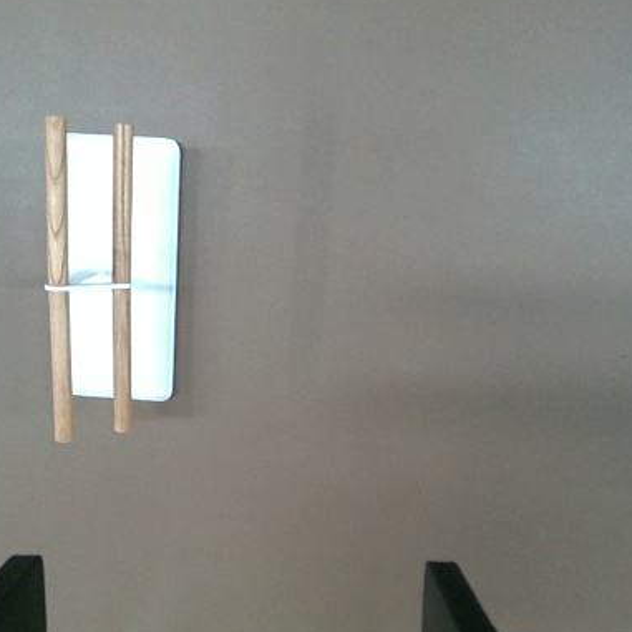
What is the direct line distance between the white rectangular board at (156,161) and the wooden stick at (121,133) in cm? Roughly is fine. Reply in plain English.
roughly 10 centimeters
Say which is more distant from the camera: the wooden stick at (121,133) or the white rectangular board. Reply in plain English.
Looks like the white rectangular board.
